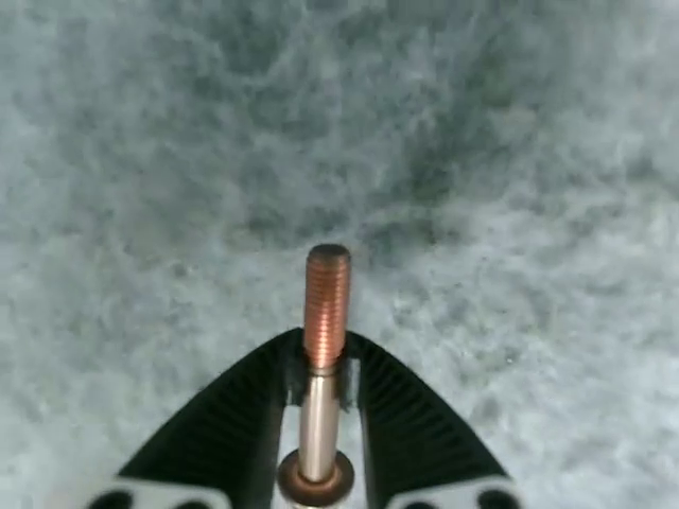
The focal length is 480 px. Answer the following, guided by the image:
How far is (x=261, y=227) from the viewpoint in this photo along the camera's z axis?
13.0 cm

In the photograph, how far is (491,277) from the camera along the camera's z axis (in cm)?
13.6

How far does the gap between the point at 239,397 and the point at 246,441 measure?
0.013 metres

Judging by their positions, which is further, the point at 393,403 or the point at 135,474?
the point at 393,403

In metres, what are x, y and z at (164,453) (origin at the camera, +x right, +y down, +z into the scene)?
(-0.032, 0.034, 0.082)

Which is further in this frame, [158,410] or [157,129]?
[158,410]

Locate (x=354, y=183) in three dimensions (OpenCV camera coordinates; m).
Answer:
(0.001, -0.019, 0.127)

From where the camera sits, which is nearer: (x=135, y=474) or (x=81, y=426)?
(x=135, y=474)

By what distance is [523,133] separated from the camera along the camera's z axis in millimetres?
123

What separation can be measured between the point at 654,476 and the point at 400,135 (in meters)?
0.144

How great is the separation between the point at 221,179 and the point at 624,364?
0.131 meters

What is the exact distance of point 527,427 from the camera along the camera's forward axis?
0.153 meters

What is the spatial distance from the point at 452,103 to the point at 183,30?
6.7 cm

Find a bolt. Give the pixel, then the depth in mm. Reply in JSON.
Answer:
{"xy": [326, 308], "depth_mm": 109}

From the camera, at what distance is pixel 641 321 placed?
0.466 ft

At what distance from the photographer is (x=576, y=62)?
11.8 cm

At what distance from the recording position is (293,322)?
0.458ft

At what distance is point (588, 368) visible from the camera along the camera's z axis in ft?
0.482
